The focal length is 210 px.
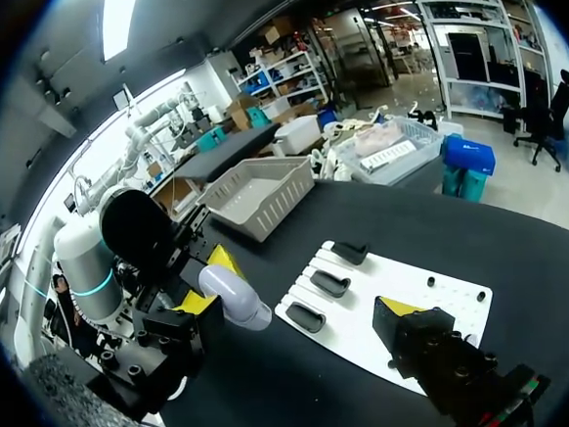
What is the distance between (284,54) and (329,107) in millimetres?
1276

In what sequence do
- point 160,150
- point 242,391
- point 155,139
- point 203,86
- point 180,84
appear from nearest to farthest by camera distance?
point 242,391, point 180,84, point 155,139, point 160,150, point 203,86

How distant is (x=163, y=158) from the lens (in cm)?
284.1

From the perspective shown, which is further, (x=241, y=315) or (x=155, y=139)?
(x=155, y=139)

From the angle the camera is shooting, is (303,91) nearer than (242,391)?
No

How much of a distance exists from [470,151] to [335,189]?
1003 millimetres

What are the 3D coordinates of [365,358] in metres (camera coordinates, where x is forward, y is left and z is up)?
(0.191, -0.095, -0.177)

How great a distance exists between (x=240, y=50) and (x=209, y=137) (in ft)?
12.347

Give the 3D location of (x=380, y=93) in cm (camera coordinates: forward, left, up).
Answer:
(364.9, -206.4, 270.0)

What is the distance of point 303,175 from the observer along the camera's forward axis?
0.506 meters

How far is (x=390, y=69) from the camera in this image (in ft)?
12.344

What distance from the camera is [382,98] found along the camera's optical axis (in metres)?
3.337

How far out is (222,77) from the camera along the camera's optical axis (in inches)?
161.37

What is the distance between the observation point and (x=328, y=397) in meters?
0.176

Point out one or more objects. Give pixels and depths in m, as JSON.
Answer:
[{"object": "case", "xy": [235, 295], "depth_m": 0.121}]

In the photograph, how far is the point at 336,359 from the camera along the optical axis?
21.2 centimetres

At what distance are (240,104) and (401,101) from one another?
287.5cm

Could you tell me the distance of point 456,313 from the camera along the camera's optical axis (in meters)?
0.167
